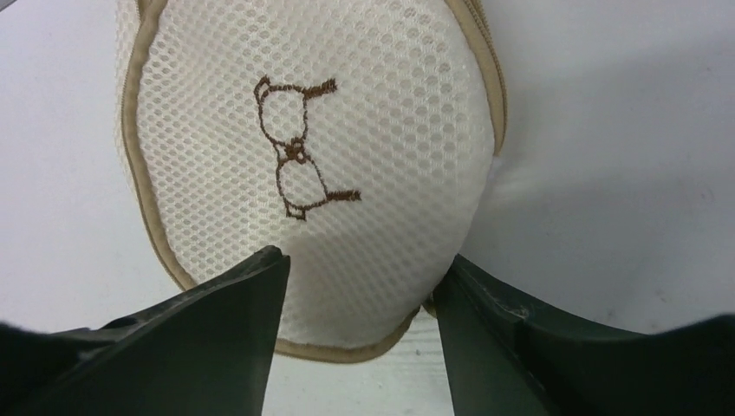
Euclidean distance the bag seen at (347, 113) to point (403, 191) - 32 millimeters
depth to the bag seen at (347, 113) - 126 millimeters
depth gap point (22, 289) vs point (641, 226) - 157 millimeters
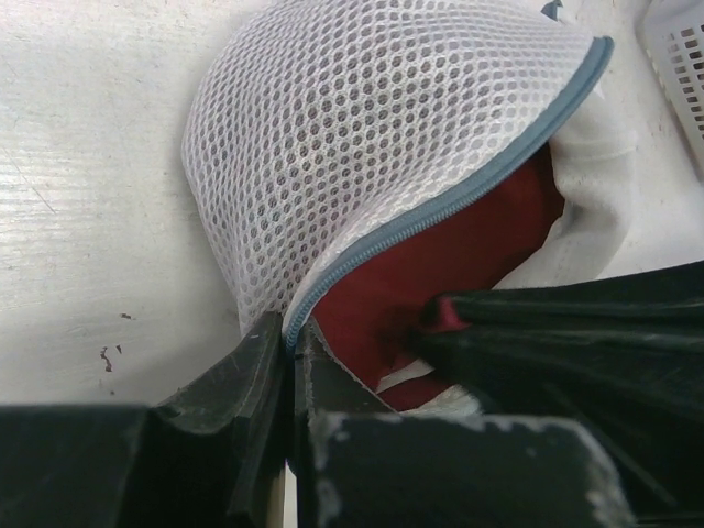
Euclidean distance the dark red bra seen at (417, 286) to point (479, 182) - 73 millimeters
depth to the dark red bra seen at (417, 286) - 184 millimeters
